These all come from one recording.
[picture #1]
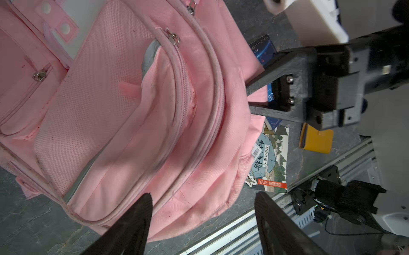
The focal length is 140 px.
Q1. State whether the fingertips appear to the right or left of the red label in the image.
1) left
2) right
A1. 1)

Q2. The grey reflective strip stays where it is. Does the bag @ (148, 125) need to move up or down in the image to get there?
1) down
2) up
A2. 2)

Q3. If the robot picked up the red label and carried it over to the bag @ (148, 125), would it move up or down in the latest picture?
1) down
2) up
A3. 2)

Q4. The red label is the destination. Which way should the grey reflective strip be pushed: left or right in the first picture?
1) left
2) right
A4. 2)

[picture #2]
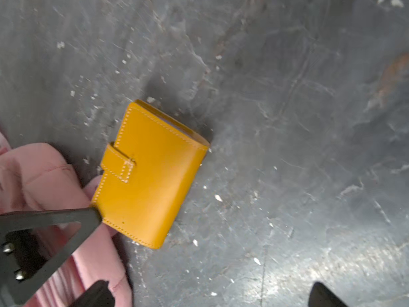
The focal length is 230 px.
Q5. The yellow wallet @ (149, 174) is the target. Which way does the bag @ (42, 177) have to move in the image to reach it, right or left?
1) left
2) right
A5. 2)

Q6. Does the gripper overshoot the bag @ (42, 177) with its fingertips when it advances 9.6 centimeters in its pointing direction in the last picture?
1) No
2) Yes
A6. 1)

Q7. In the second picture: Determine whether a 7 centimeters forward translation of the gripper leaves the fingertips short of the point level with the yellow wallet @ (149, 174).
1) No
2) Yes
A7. 2)

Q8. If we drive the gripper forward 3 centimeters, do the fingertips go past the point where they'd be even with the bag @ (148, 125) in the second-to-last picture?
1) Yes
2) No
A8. 2)

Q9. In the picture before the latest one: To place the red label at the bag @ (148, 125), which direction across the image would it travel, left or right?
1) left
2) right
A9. 1)

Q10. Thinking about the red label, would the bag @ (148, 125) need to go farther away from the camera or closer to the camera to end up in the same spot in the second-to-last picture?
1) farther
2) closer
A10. 1)

